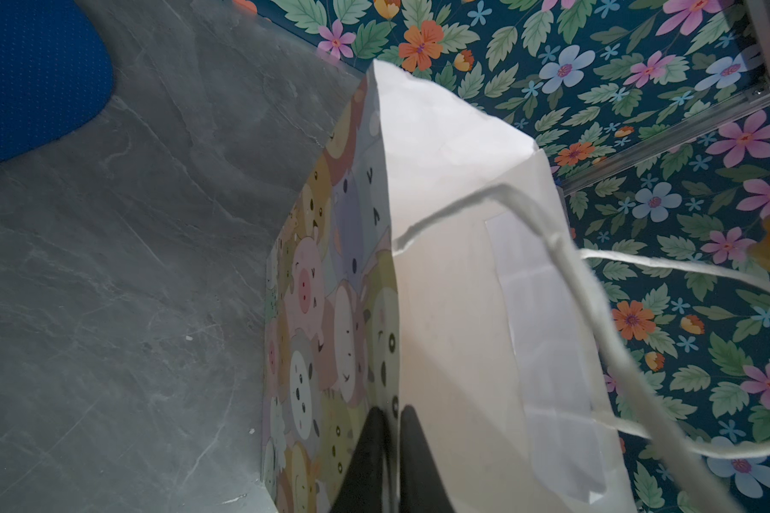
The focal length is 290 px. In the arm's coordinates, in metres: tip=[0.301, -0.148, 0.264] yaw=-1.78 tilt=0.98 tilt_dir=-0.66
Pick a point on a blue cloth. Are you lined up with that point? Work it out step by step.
Blue cloth: pixel (55, 63)
Spot straight below the gripper: (350, 415)
Gap right in the picture ≈ -0.208 m
Gap up in the picture ≈ 0.257 m
Picture right, in the arm's axes = (cos(yaw), sin(yaw)) = (cos(-1.78), sin(-1.78)) = (-0.208, -0.978)
Picture up, in the arm's axes = (-sin(yaw), cos(yaw)) = (0.978, -0.208)
Move = gap right × picture right + gap up × picture up = -0.208 × (-0.208, -0.978) + 0.257 × (0.978, -0.208) = (0.295, 0.150) m
Goal = tip + move = (0.301, -0.148) + (0.295, 0.150) = (0.596, 0.002) m
Length of the move = √(0.295² + 0.150²) = 0.331 m
Lined up (within 0.02 m)? 0.331 ≥ 0.02, so no
